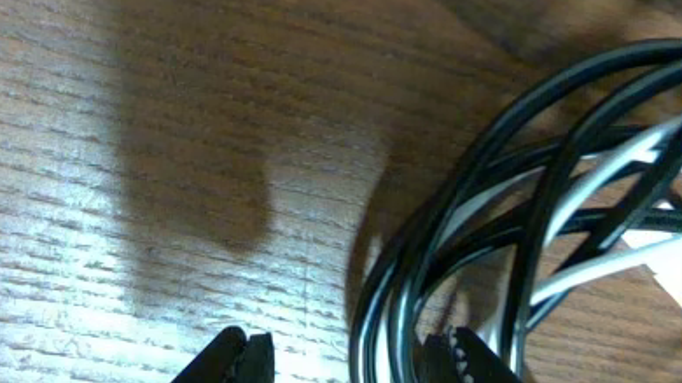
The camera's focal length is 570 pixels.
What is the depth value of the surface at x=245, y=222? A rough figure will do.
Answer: 114 mm
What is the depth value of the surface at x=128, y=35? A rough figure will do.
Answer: 101 mm
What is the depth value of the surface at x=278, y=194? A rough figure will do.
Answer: 113 mm
